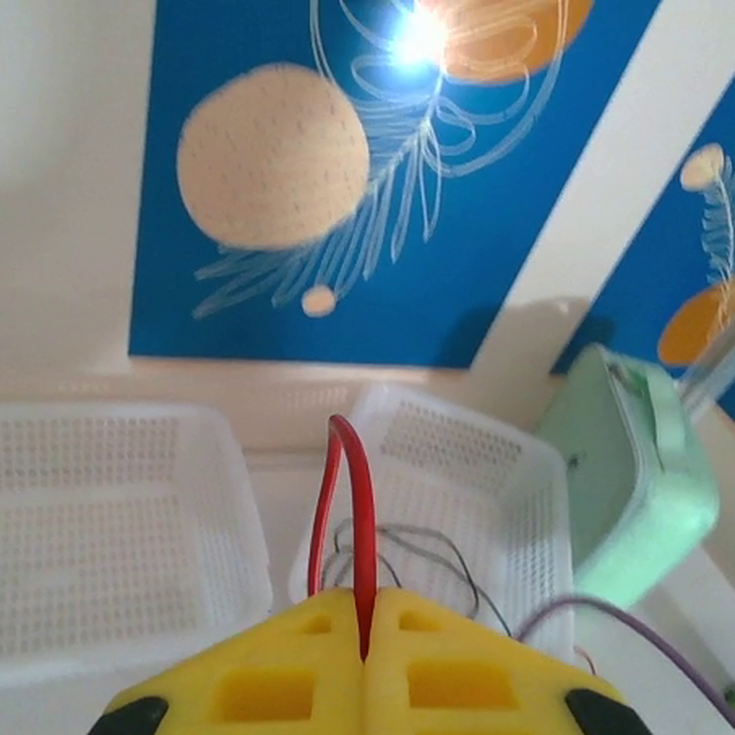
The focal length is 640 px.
Using clock directions with 12 straight ahead, is the white basket seen at column 25, row 542 nearer 9 o'clock or 3 o'clock for someone behind the camera facing the same way? -> 9 o'clock
If this photo were placed immediately to the right of another photo, would the mint-green case seen at column 641, row 482 be closer to the join than to this photo's outer edge? -> No
